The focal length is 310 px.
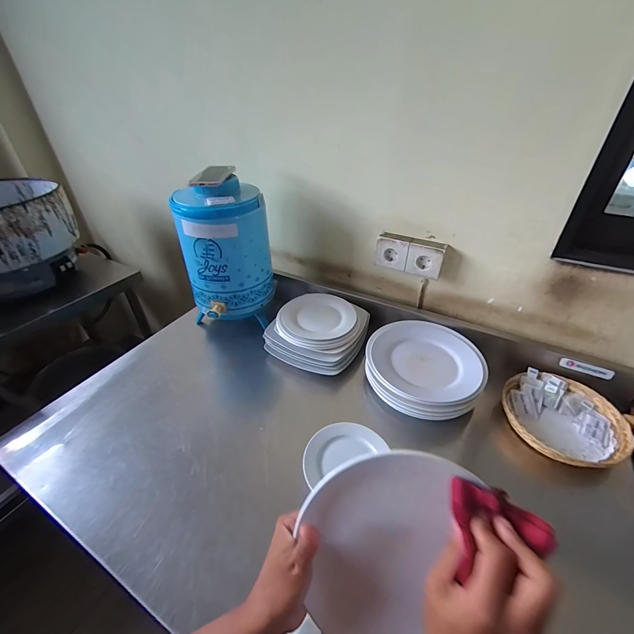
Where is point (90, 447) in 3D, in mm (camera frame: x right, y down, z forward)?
(-470, 269, 652)

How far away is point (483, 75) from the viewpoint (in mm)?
653

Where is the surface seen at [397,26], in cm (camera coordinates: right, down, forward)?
(16.5, -59.5, 64.5)

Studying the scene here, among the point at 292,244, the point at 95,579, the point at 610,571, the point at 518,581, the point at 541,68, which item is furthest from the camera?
the point at 95,579

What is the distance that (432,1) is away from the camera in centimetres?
60.8

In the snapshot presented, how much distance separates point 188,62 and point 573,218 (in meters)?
1.31

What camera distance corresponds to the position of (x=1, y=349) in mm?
1005

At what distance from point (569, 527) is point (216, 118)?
5.584 feet

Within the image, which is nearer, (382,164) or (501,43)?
(501,43)

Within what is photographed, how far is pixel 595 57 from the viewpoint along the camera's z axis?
0.55 meters

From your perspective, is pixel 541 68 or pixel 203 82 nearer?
pixel 541 68

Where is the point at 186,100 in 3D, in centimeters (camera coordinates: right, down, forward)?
(-50.6, -84.2, 122.4)

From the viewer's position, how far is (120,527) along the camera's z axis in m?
0.54

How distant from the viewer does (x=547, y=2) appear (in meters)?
0.56

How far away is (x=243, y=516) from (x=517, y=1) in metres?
1.06

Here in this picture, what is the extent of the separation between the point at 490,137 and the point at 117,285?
124.7cm

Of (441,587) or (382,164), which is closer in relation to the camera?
(441,587)

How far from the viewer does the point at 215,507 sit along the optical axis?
57.3cm

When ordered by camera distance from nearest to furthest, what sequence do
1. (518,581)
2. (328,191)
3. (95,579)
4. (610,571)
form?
(518,581), (610,571), (328,191), (95,579)

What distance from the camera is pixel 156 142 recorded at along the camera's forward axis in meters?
1.21

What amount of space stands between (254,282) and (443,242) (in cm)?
50.7

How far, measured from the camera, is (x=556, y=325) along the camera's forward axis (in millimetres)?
753

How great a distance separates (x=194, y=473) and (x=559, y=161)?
0.95 m
